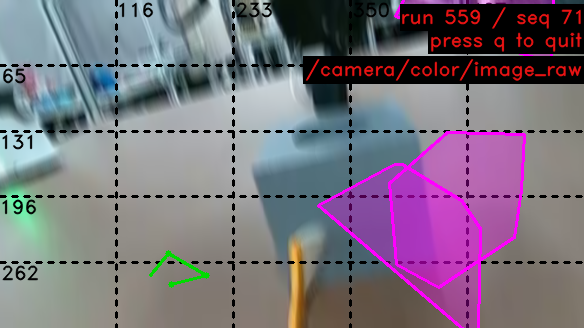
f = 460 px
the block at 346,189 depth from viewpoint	24.5 cm
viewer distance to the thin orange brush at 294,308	16.2 cm
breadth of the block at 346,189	8.8 cm
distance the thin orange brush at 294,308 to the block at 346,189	9.9 cm
